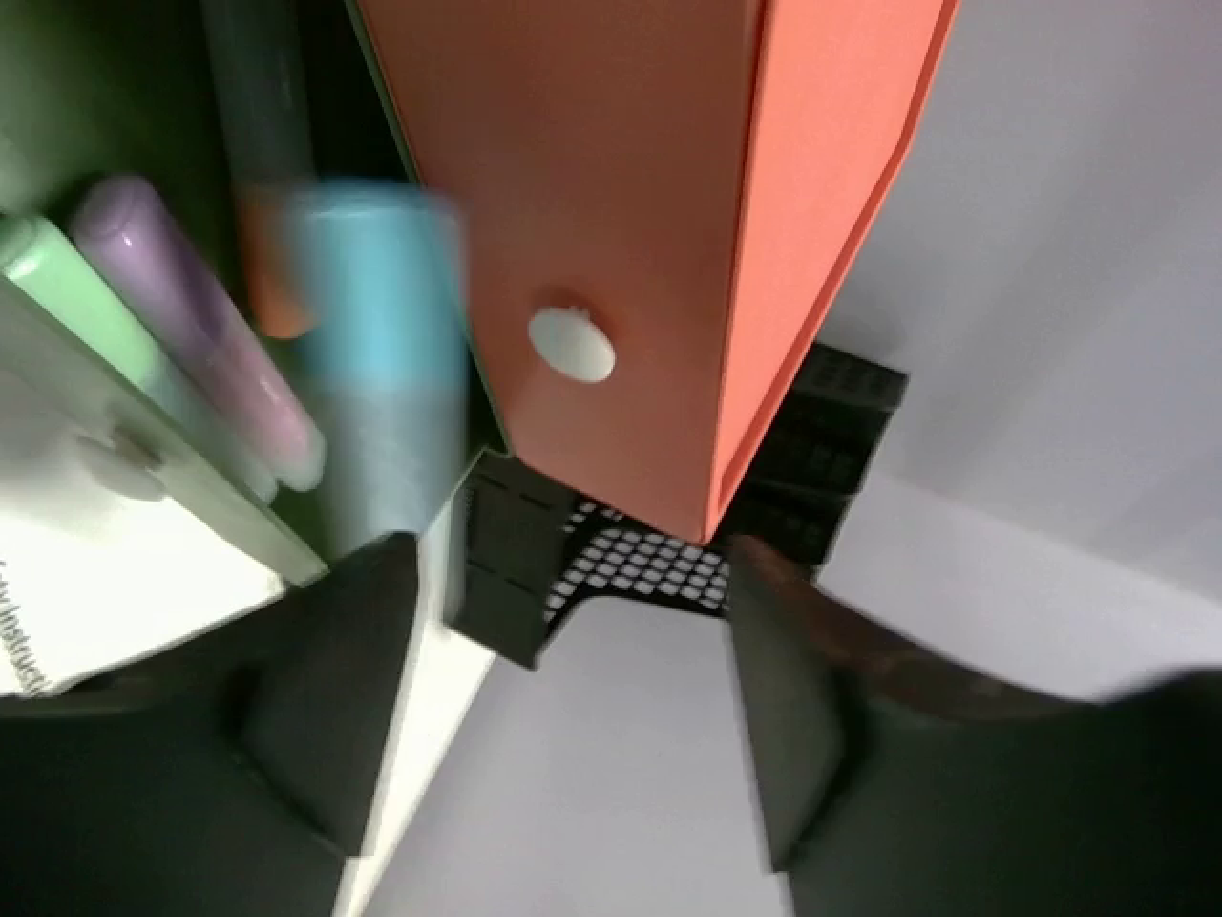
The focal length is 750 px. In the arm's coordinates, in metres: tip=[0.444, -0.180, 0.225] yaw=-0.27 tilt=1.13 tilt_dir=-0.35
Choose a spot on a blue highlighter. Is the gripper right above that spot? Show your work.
Blue highlighter: at (375, 247)
Spot straight below the gripper: (142, 366)
Gap right in the image ≈ 0.031 m
Gap up in the image ≈ 0.031 m
Image right, in the arm's axes = (cos(yaw), sin(yaw)) = (cos(-0.27), sin(-0.27)) = (0.964, -0.267)
Image up, in the arm's axes = (-sin(yaw), cos(yaw)) = (0.267, 0.964)
Move = gap right · image right + gap up · image up = 0.031 · (0.964, -0.267) + 0.031 · (0.267, 0.964) = (0.038, 0.022) m
Goal = tip + move = (0.444, -0.180) + (0.038, 0.022) = (0.482, -0.158) m
Length of the move = √(0.038² + 0.022²) = 0.044 m
Lined up (within 0.02 m)? 0.044 ≥ 0.02, so no
